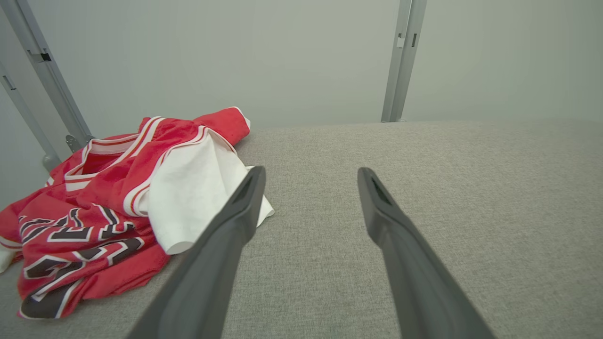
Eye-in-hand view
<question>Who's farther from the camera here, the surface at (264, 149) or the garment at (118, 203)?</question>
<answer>The surface at (264, 149).</answer>
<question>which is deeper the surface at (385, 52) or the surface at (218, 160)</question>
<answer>The surface at (385, 52).</answer>
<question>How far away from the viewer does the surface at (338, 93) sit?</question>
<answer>71.7 centimetres.</answer>
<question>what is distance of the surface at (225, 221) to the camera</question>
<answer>7.4 centimetres.</answer>
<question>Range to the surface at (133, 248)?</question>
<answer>19.1 centimetres.</answer>
